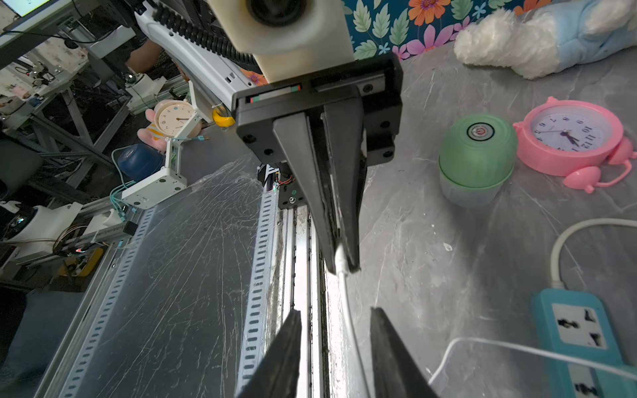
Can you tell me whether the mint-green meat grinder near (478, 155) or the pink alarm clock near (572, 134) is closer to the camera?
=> That's the mint-green meat grinder.
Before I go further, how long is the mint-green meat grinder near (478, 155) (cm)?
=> That's around 12.5 cm.
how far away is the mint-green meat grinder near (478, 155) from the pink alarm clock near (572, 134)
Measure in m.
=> 0.180 m
